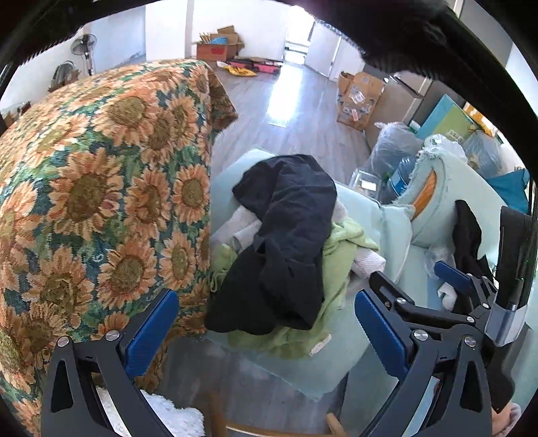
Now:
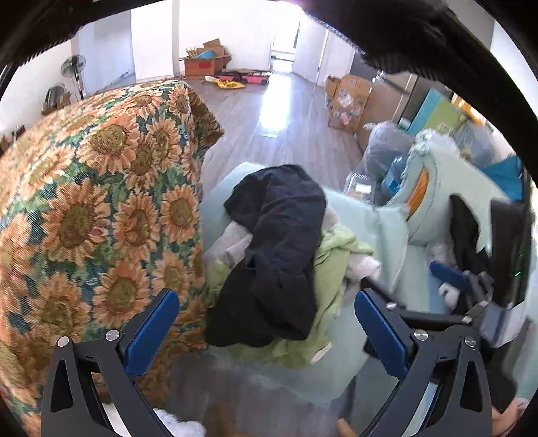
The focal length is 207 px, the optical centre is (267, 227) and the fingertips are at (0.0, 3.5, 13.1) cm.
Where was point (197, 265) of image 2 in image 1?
[203, 248]
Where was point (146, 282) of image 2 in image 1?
[154, 262]
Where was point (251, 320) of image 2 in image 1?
[255, 307]
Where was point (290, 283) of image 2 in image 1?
[300, 272]
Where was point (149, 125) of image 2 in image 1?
[169, 101]
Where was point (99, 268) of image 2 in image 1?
[107, 244]
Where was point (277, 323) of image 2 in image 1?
[280, 311]
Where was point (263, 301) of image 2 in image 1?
[269, 288]
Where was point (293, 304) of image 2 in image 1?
[301, 292]
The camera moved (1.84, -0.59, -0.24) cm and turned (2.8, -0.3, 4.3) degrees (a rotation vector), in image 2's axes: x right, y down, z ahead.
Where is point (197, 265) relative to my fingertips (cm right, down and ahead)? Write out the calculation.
Match in image 1: (203, 248)
Lens distortion: too large to triangulate
Estimated depth: about 32.9 cm
Right of the camera: about -11.6 cm
Down from the camera: about 6.3 cm
From the fingertips = (right, down, depth) - fingertips = (-11.6, 6.3, 32.9) - (0.0, 3.5, 13.1) = (-11.6, 2.8, 19.8) cm
Between the fingers? no
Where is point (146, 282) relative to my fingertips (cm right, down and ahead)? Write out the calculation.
Match in image 1: (154, 262)
Lens distortion: too large to triangulate
Estimated depth: about 20.5 cm
Right of the camera: about -14.0 cm
Down from the camera: about 6.4 cm
From the fingertips = (right, down, depth) - fingertips = (-14.0, 6.4, 20.5) - (0.0, 3.5, 13.1) = (-14.0, 2.9, 7.4) cm
Between the fingers? no
